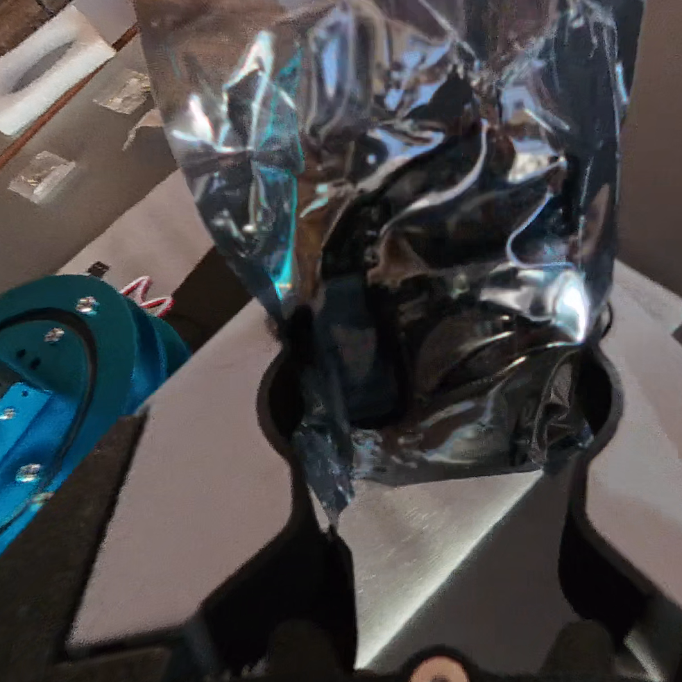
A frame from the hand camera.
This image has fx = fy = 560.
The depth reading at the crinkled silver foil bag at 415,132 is 8.9 centimetres.
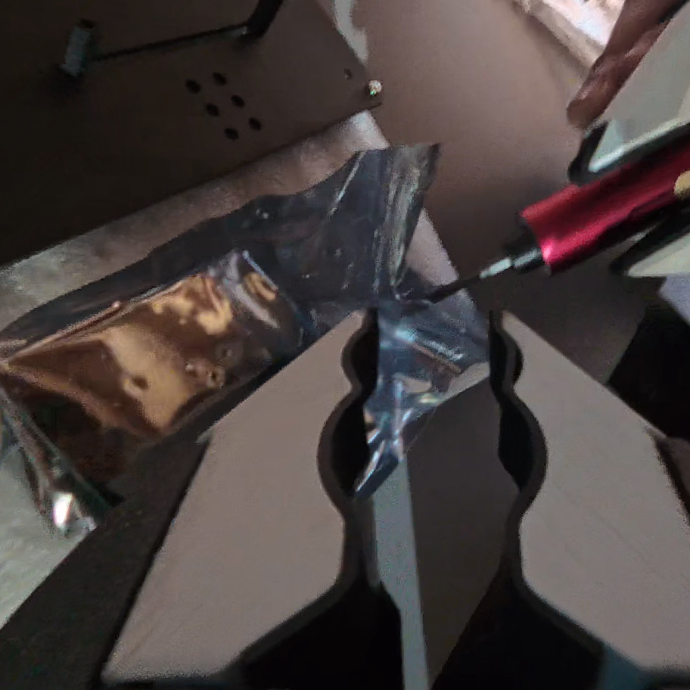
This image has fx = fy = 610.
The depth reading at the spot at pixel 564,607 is 6.4 centimetres.
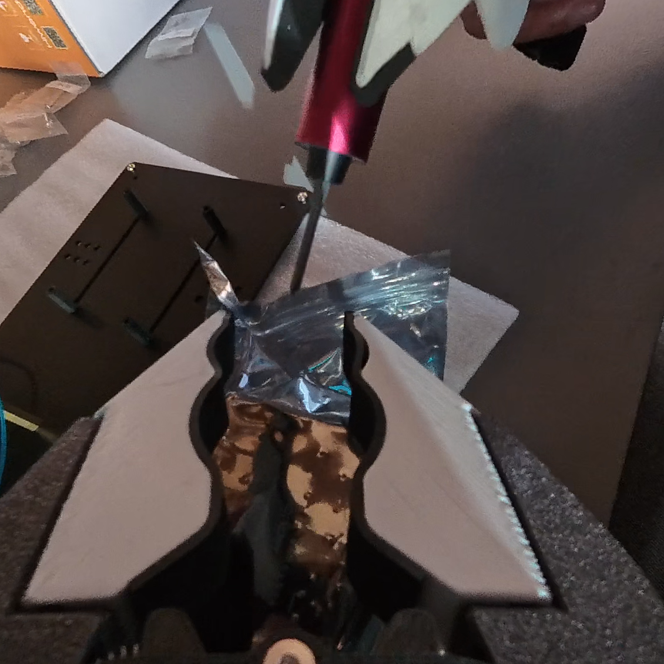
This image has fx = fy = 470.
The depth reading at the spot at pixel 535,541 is 7.0 centimetres.
